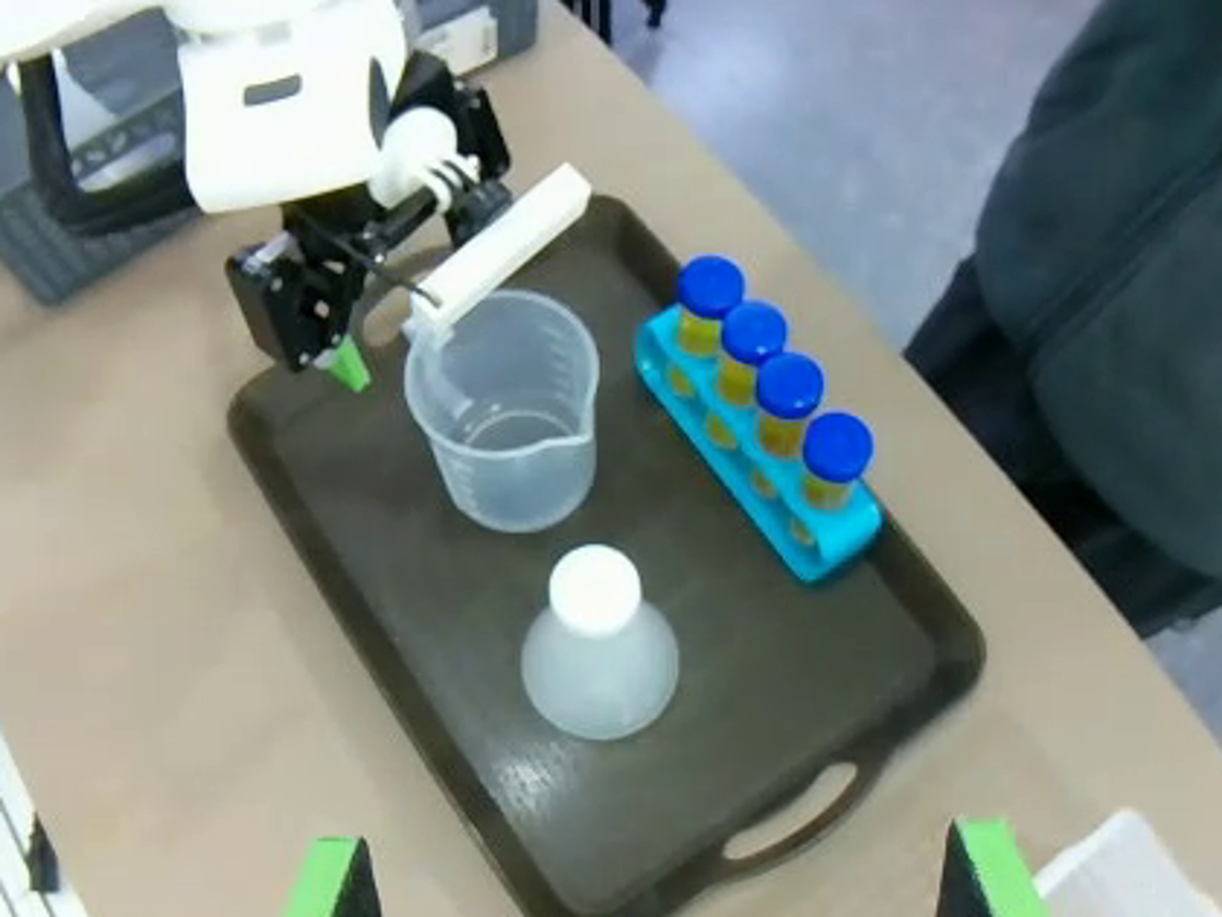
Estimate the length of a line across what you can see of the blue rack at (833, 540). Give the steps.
True span ≈ 17.2 cm
Opposite edges: (656, 318), (851, 557)
Span in the image = √((851 − 656)² + (557 − 318)²) = 308 px
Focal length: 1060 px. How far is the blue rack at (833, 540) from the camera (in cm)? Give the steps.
Distance from the camera = focal length × true span / span in the image = 1060 × 17.2 / 308 = 59.2 cm
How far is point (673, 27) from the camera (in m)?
1.953
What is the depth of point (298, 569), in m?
0.594
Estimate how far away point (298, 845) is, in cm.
54.0
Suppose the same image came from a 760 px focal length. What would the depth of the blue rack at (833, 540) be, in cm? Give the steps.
Distance from the camera = focal length × true span / span in the image = 760 × 17.2 / 308 = 42.4 cm
